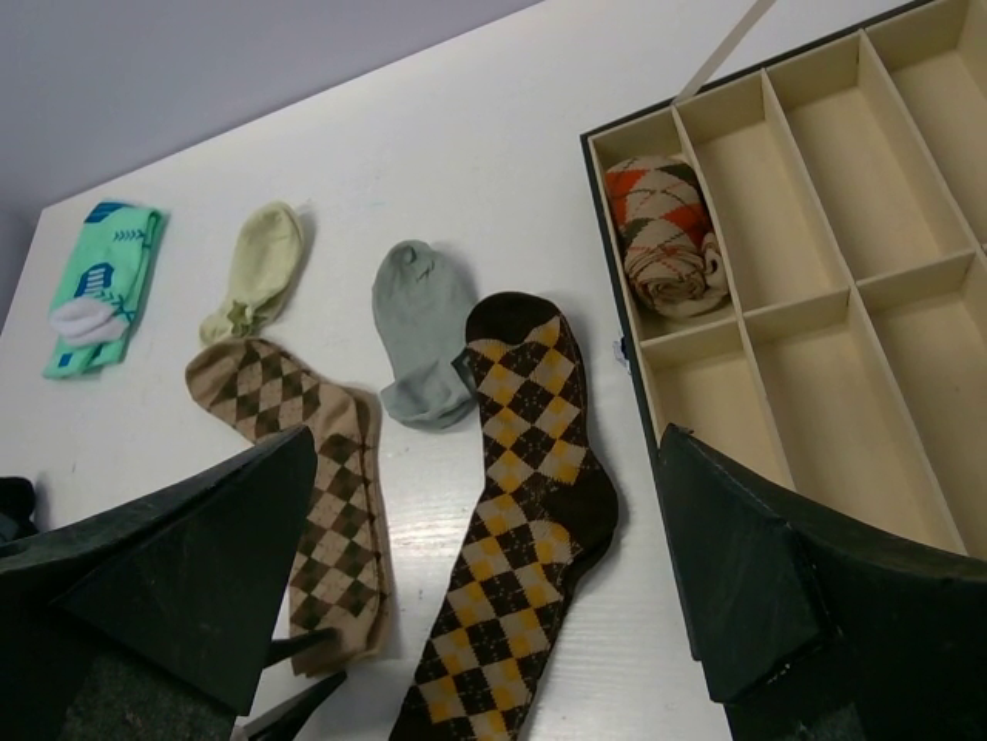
how long is the rolled argyle sock
Answer: 11 centimeters
Before I do anything, I need to know how wide the rolled argyle sock is.
Answer: 6 centimeters
